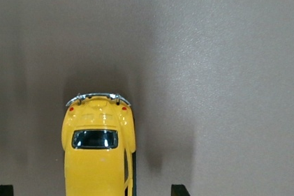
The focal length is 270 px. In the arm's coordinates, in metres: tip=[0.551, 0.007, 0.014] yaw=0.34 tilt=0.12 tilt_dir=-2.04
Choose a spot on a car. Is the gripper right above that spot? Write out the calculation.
Car: at (100, 176)
Going straight down, the gripper lands at: (92, 190)
Error right in the image ≈ 0.007 m
Error up in the image ≈ 0.016 m
Image right, in the arm's axes = (cos(yaw), sin(yaw)) = (cos(0.34), sin(0.34)) = (0.943, 0.333)
Image up, in the arm's axes = (-sin(yaw), cos(yaw)) = (-0.333, 0.943)
Move = error right × image right + error up × image up = 0.007 × (0.943, 0.333) + 0.016 × (-0.333, 0.943) = (0.001, 0.017) m
Goal = tip + move = (0.551, 0.007) + (0.001, 0.017) = (0.552, 0.024) m
Distance to move = √(0.001² + 0.017²) = 0.017 m
Lined up (within 0.02 m)? 0.017 < 0.02, so yes
